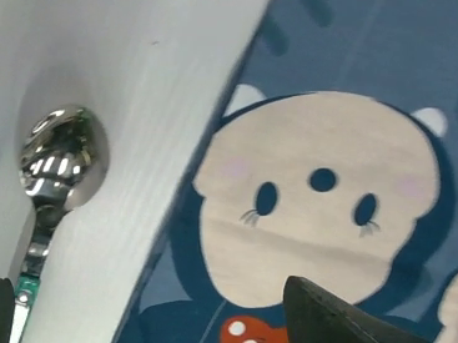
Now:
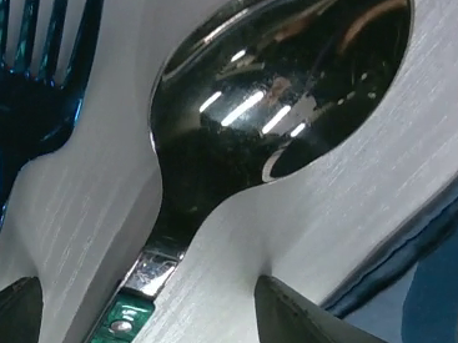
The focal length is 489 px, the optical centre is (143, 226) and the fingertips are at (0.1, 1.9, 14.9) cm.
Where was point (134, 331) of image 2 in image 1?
[31, 299]
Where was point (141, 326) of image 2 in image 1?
[35, 295]
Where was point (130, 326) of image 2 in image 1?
[28, 296]
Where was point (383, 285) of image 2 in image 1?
[158, 257]
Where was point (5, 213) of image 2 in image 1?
out of view
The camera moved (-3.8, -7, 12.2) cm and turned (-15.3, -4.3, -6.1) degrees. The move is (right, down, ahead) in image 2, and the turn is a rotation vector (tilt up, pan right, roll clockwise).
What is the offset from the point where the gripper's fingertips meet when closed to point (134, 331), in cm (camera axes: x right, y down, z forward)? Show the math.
Same point in image 1: (31, 299)
Lens distortion: small
With the camera's turn undone = (31, 299) rotated by (15.3, 4.3, 6.1) degrees = (69, 157)
Disparity in y = 157 - 331 = -174 px
Pixels from centre = 157 - 226 = -69 px
Depth = (focal length × move down - pixels from centre × move ahead) / disparity = (489 × (-7) - (-69) × 12.2) / (-174) = (-3423 - (-841.8)) / (-174) = -2581.2 / (-174) = 14.8 cm
Right of the camera = (x - centre x) × depth / focal length = (134 - 143) × 14.8 / 489 = -0.3 cm
Down from the camera = (y - centre y) × depth / focal length = (331 - 226) × 14.8 / 489 = 3.2 cm
From the fingertips = (right, down, depth) - fingertips = (-0.3, 3.2, 14.8) - (0.1, 1.9, 14.9) = (-0.4, 1.3, -0.1) cm
If I closed now, would that point be between the fingertips? yes
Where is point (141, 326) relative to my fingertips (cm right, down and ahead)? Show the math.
Same point in image 1: (35, 295)
Lens distortion: small
With the camera's turn undone = (35, 295) rotated by (15.3, 4.3, 6.1) degrees = (73, 154)
Disparity in y = 154 - 326 = -172 px
Pixels from centre = 154 - 226 = -72 px
Depth = (focal length × move down - pixels from centre × move ahead) / disparity = (489 × (-7) - (-72) × 12.2) / (-172) = (-3423 - (-878.4)) / (-172) = -2544.6 / (-172) = 14.8 cm
Right of the camera = (x - centre x) × depth / focal length = (141 - 143) × 14.8 / 489 = -0.1 cm
Down from the camera = (y - centre y) × depth / focal length = (326 - 226) × 14.8 / 489 = 3.0 cm
From the fingertips = (right, down, depth) - fingertips = (-0.1, 3.0, 14.8) - (0.1, 1.9, 14.9) = (-0.2, 1.1, -0.1) cm
If I closed now, would that point be between the fingertips? yes
